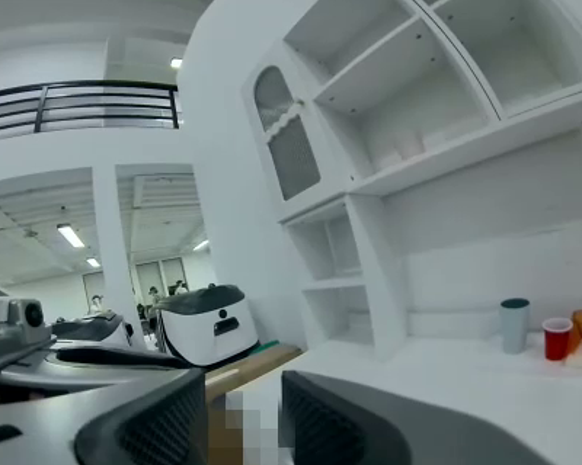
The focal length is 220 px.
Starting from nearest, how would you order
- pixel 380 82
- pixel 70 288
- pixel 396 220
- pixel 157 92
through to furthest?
1. pixel 380 82
2. pixel 396 220
3. pixel 157 92
4. pixel 70 288

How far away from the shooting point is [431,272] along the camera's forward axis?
2.265 feet

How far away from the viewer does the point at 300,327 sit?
111.2 cm

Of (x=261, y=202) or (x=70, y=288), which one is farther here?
(x=70, y=288)

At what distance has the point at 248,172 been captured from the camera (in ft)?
4.59

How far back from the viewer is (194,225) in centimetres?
373.7

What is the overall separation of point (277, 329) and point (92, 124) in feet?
9.12

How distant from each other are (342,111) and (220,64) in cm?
138.8

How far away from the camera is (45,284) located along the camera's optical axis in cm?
252.8

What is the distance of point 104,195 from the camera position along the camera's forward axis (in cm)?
147.8

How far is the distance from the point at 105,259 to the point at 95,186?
2.213ft

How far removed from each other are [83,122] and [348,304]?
117.13 inches

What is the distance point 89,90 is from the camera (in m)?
1.72

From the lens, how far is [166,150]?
6.607 ft

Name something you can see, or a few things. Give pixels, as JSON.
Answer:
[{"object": "grey cup", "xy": [515, 326]}]

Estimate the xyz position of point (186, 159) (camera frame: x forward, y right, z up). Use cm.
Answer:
(214.7, -106.4, 81.6)

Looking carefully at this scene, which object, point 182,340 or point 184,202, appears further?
point 184,202

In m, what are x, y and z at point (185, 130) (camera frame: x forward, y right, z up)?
(2.227, -1.124, 1.199)
